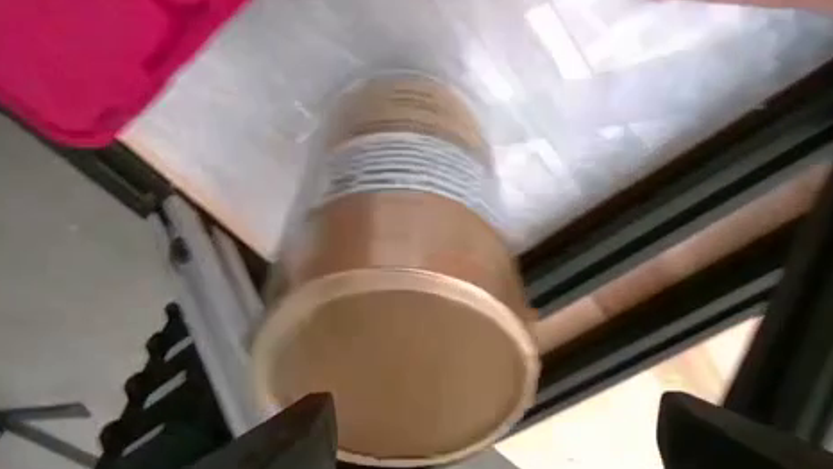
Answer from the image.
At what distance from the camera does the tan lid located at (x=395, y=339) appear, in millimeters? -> The camera is 118 mm from the tan lid located at (x=395, y=339).
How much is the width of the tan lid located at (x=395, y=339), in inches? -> Close to 2.3 in.
